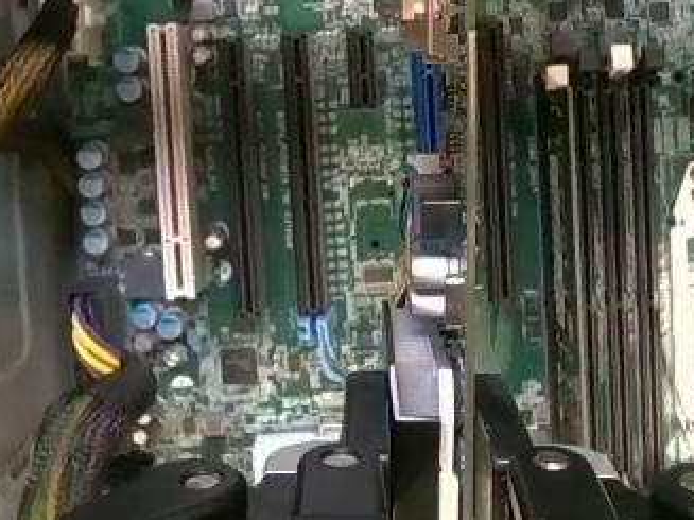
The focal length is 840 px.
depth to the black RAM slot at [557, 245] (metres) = 0.27
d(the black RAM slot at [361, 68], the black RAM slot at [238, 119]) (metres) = 0.04
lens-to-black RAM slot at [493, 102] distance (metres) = 0.27
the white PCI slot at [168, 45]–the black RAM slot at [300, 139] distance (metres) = 0.05
